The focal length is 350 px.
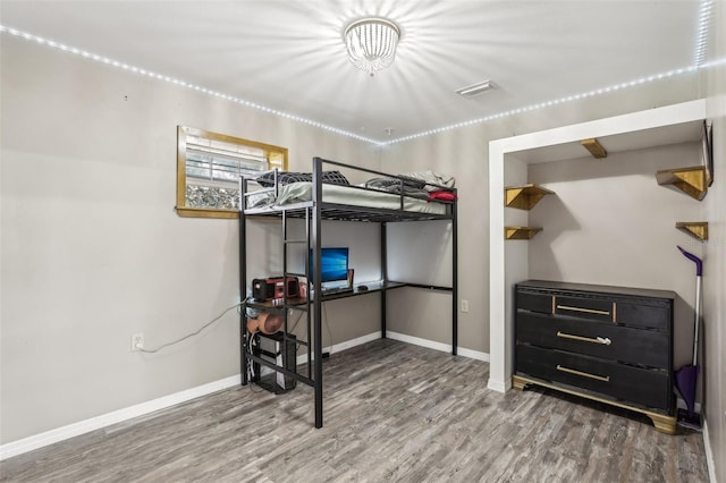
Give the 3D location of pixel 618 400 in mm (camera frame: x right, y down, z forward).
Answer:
(1736, 1082, 2396)

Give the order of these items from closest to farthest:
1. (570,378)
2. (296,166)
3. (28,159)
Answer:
(28,159) → (570,378) → (296,166)

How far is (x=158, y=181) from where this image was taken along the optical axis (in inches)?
102

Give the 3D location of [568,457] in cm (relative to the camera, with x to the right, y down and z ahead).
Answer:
(117, 123, 201)

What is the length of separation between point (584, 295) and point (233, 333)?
277cm

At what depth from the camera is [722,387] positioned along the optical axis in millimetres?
1468

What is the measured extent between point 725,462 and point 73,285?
3401 millimetres

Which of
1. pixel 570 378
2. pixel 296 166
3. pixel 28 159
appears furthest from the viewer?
pixel 296 166

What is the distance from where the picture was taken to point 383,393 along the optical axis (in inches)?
112

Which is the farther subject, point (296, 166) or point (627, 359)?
point (296, 166)

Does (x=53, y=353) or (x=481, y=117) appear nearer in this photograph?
(x=53, y=353)

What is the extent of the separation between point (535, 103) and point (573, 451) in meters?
2.69

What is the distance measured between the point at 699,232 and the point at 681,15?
1.28 metres

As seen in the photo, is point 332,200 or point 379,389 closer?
point 332,200

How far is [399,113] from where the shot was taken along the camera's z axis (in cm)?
339

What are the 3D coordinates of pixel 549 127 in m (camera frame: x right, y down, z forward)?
(1.66, -1.01, 3.14)

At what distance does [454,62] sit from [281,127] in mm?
1694

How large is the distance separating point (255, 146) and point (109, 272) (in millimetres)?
1516

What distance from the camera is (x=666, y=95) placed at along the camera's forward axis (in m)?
2.61

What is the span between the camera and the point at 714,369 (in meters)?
1.80

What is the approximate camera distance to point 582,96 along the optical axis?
2.94 meters

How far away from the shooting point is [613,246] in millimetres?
2830

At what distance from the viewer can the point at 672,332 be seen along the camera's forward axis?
2.23m
